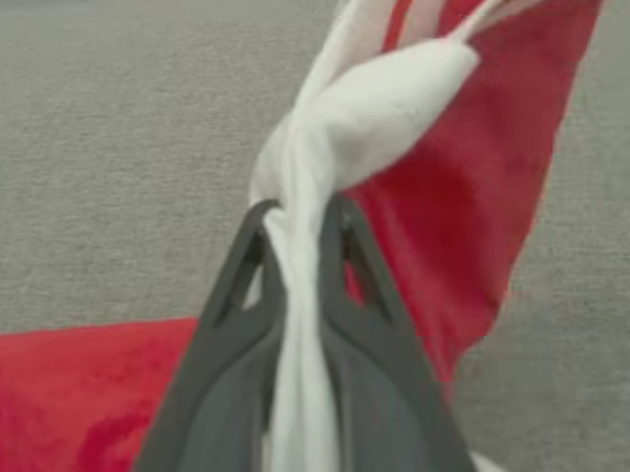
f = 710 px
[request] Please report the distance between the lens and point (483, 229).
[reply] Depth: 13.9 centimeters.
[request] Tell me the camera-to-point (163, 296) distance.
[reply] Estimated at 22.3 centimeters.
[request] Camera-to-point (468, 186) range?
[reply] Roughly 13.2 centimeters from the viewpoint.
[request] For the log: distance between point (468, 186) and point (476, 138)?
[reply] roughly 1.0 centimeters
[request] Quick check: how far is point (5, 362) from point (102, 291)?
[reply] Close to 4.0 centimeters.
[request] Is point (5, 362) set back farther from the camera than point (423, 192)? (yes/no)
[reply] Yes
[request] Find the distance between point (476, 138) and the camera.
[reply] It's about 12.8 centimeters away.
